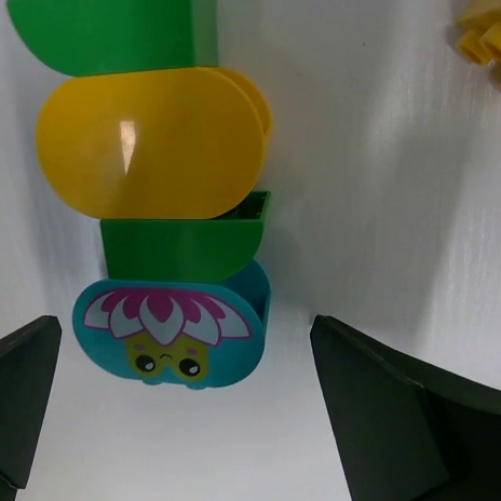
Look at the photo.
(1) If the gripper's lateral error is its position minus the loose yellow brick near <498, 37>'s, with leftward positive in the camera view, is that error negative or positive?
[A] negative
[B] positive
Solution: [B]
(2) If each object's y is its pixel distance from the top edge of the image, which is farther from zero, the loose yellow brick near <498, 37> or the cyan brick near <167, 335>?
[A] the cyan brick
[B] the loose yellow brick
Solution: [A]
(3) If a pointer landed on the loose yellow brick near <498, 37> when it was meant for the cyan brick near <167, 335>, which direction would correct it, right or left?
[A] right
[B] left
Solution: [B]
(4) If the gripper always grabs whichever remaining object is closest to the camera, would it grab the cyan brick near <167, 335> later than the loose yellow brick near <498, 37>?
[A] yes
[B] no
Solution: [A]
